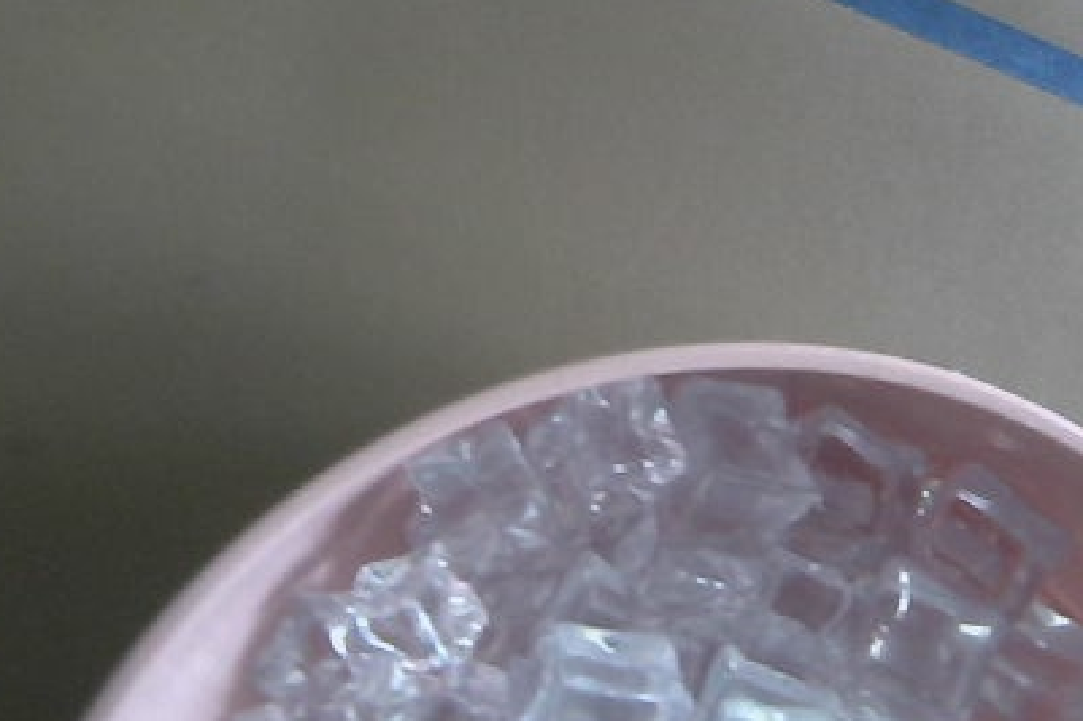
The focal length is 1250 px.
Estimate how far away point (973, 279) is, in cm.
27.8
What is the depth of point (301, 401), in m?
0.264
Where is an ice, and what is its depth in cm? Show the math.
Position in the image: (981, 536)
Opposite edges: (921, 488), (1037, 585)
Size in pixels = √((1037 − 921)² + (585 − 488)²) = 151 px
Real size ≈ 2.8 cm
Distance from the camera = focal length × real size / size in pixels = 1250 × 2.8 / 151 = 23.2 cm
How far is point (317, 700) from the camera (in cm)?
21.6
